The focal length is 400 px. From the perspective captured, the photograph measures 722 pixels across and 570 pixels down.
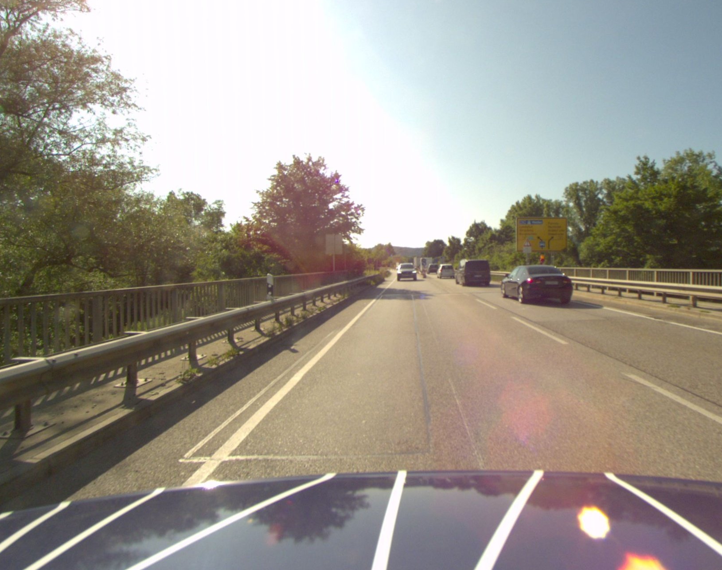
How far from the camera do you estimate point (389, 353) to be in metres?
7.63

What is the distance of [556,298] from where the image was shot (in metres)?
12.9

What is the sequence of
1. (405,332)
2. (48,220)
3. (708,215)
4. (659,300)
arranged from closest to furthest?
(405,332) → (48,220) → (659,300) → (708,215)

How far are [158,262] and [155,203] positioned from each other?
1.98m

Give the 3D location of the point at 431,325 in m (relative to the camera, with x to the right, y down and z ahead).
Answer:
(1.96, 1.08, 10.71)

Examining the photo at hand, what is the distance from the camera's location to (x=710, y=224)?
2147 cm

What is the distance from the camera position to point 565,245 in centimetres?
2934

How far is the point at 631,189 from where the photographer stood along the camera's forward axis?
24.5m

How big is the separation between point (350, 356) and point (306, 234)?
2078cm

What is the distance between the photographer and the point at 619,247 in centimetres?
2359

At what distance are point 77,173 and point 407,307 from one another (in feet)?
37.1

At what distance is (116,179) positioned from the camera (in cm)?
1273

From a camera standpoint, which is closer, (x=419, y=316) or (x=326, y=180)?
(x=419, y=316)

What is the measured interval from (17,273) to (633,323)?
16036 millimetres

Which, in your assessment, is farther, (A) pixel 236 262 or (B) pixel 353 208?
(B) pixel 353 208

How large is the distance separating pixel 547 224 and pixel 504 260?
9536 mm

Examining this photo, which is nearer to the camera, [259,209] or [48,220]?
[48,220]

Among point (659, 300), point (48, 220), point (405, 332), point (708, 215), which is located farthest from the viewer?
point (708, 215)

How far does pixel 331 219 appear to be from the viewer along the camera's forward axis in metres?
30.4

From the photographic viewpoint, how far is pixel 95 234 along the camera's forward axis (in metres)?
11.5

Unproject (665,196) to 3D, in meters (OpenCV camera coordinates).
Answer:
(18.63, -5.38, 22.59)

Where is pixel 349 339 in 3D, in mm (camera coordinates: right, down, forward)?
(-210, 1219, 9168)

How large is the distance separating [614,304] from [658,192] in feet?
48.4
